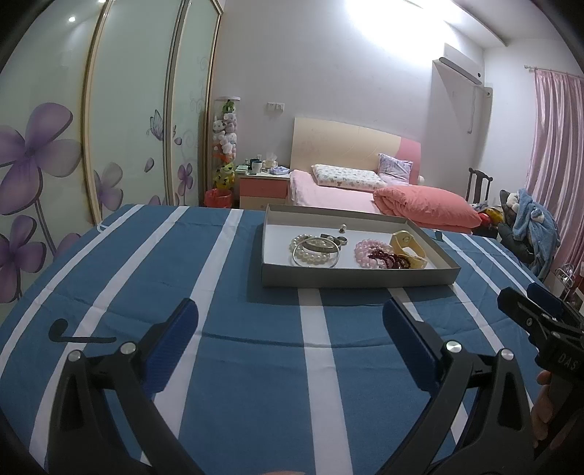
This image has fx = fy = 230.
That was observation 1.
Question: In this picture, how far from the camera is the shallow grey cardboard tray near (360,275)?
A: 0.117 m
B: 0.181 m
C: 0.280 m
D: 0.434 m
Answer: C

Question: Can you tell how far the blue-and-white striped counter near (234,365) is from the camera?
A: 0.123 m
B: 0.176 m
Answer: B

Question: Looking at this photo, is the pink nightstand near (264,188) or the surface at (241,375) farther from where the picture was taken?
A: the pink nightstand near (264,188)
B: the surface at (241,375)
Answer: A

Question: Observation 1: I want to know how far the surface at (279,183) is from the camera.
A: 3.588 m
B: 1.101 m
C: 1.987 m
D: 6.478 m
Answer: C

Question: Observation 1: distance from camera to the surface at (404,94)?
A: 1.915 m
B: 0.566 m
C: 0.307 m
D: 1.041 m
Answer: A

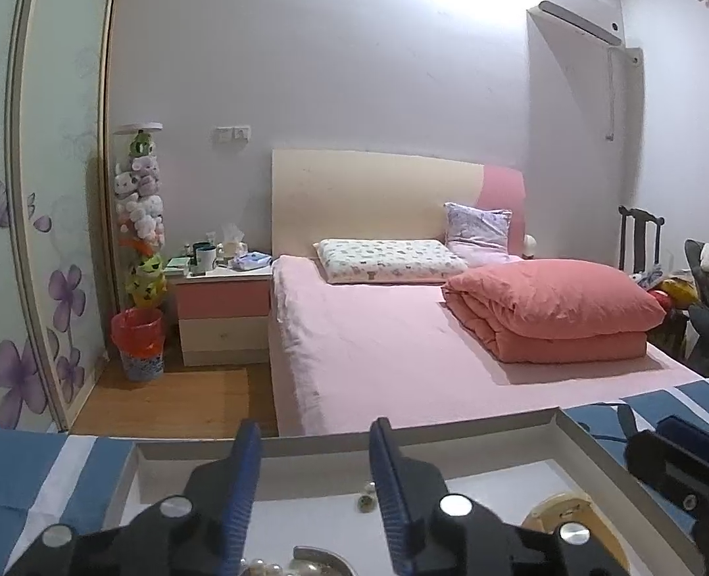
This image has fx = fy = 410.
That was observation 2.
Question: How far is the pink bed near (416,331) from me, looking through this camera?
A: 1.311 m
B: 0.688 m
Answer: A

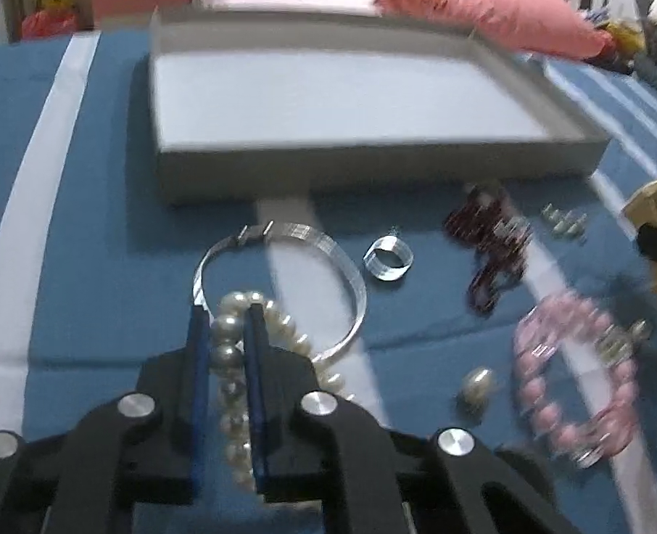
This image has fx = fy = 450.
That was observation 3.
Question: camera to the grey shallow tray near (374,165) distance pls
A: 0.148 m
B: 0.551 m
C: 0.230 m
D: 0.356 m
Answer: C

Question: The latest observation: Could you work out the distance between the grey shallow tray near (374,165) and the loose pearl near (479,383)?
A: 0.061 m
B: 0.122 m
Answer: B

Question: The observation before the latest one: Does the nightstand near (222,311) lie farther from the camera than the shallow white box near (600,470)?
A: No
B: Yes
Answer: B

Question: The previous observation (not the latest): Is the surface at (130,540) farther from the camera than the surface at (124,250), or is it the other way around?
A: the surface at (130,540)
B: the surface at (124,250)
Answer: B

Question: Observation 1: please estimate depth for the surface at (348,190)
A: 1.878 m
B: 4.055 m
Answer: A

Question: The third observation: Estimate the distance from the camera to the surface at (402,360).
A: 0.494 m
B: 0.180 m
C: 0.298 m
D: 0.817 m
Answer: B

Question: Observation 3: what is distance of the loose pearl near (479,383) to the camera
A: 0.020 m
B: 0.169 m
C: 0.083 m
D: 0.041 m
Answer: B

